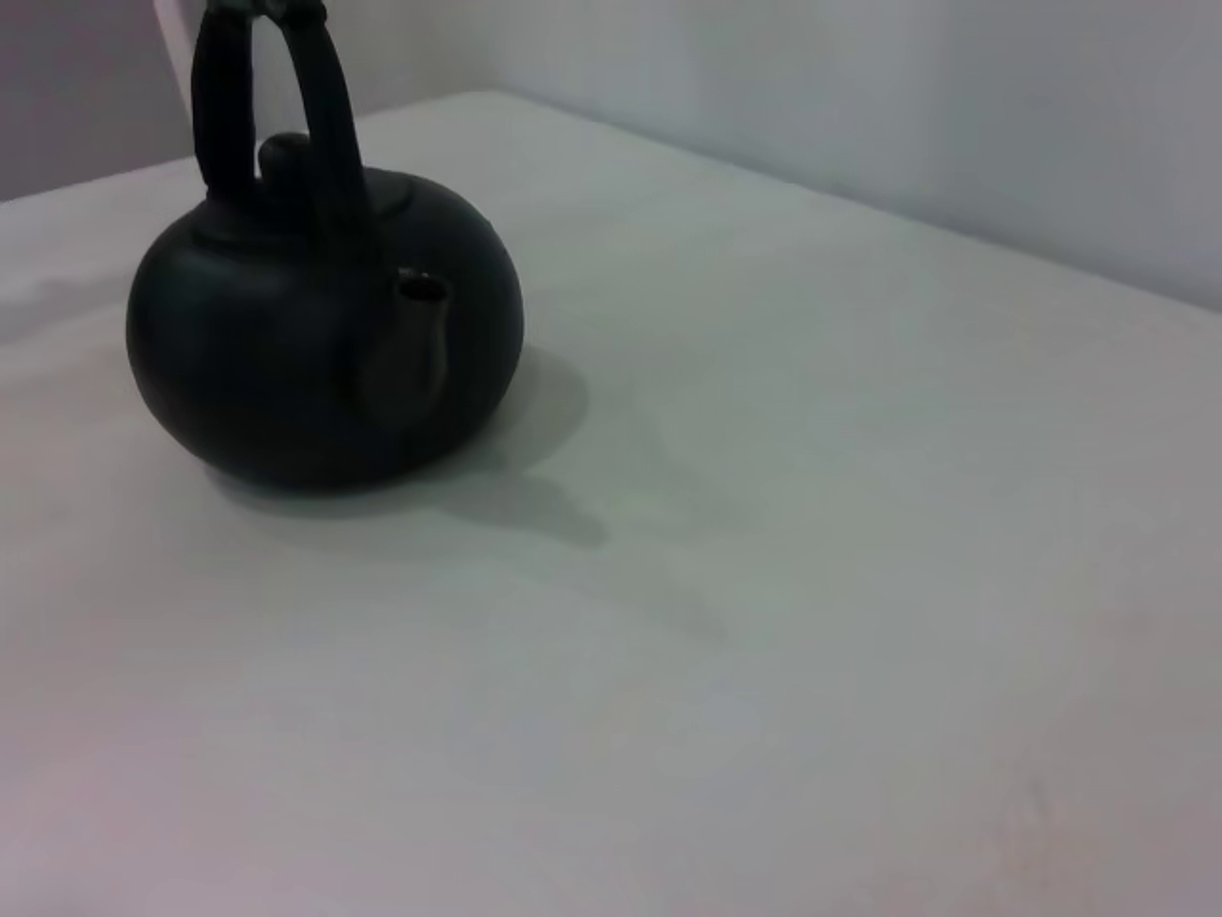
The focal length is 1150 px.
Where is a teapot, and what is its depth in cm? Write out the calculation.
Position in the image: (316, 352)
Opposite edges: (183, 215), (521, 304)
Span in the image = √((521 - 183)² + (304 - 215)²) = 350 px
Real span ≈ 11.3 cm
Depth = focal length · real span / span in the image = 1150 · 11.3 / 350 = 37.1 cm
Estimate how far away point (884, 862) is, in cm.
24.2
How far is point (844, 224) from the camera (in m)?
0.55
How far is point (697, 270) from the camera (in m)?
0.52
